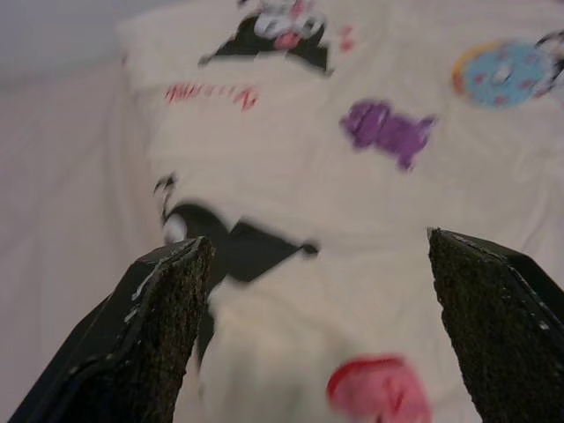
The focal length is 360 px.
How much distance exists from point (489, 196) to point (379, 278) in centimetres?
14.7

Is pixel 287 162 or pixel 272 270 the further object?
pixel 287 162

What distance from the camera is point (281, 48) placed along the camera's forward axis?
0.530 m

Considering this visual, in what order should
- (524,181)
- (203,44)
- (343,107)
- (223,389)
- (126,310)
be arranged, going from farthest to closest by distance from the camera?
(203,44) > (343,107) > (524,181) > (223,389) > (126,310)

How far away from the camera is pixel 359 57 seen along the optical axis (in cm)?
50.3

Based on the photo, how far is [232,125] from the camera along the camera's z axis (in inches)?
17.34

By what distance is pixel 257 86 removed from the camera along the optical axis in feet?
1.575

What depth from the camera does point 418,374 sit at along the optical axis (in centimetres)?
25.9

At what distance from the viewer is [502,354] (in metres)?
0.071

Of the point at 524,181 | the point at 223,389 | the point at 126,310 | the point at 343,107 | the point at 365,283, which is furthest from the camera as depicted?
the point at 343,107

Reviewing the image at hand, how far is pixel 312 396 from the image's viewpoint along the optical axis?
258 millimetres

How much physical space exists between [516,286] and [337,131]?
0.367 metres

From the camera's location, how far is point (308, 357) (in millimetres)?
274

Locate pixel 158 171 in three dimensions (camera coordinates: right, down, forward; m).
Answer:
(-0.150, -0.049, 0.422)

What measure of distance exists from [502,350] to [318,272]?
0.816 feet

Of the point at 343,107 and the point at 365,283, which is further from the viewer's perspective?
the point at 343,107

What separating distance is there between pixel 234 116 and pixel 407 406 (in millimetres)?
356

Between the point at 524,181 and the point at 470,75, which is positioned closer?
the point at 524,181

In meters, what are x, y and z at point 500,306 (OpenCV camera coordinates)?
(0.043, 0.019, 0.072)

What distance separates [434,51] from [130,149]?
1.472 feet

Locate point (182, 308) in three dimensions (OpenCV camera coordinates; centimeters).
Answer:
(-2.4, 2.2, 8.3)

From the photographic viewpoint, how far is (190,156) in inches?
16.47

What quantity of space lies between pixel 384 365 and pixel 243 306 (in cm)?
12.0
